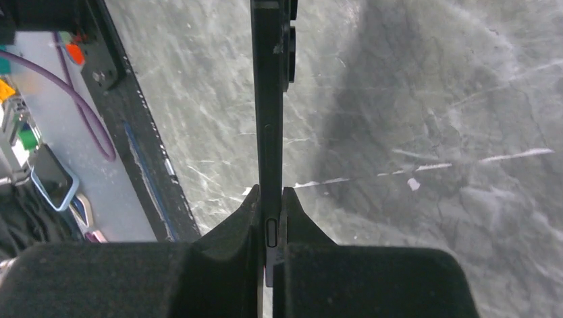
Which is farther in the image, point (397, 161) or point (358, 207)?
point (358, 207)

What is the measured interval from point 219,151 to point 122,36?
0.17 metres

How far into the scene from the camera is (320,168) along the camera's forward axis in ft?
0.66

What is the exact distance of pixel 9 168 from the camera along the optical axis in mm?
820

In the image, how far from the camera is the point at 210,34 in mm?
226

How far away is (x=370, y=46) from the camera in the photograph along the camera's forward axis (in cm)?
15.5

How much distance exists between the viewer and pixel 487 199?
0.14 m

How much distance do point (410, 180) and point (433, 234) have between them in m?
0.04

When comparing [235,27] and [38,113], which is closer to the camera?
[235,27]

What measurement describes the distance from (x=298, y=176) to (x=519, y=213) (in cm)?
13.0

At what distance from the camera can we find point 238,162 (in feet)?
0.84

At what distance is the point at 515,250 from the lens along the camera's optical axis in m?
0.14

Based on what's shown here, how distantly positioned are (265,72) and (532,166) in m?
0.13

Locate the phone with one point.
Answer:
[268, 98]

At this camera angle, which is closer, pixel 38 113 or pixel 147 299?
pixel 147 299

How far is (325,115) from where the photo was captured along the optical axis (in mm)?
186

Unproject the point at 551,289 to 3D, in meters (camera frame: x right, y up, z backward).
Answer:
(0.131, -0.063, -0.139)

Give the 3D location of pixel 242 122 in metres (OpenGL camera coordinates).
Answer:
(-0.031, 0.030, -0.237)
